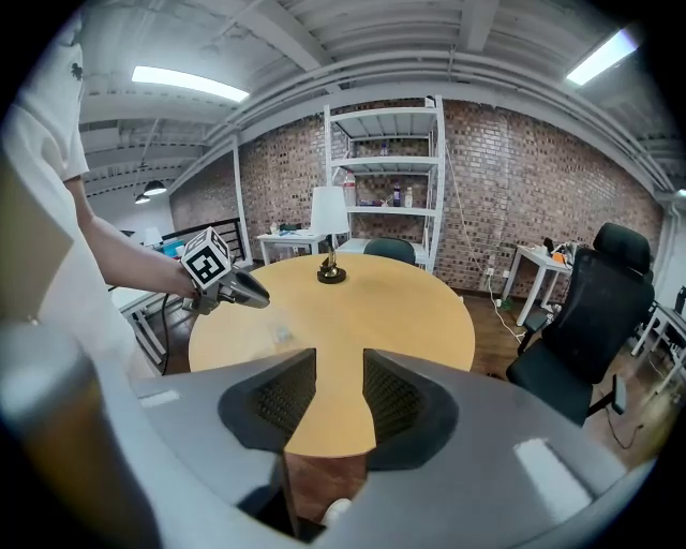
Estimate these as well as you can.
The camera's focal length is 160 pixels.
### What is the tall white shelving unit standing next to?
The shelving unit is standing next to a brick wall.

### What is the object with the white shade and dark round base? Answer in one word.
Lamp

### Tell me the distance from the viewpoint to the spot at pixel (280, 337).
Roughly 0.40 m.

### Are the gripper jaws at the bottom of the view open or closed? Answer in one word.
Open

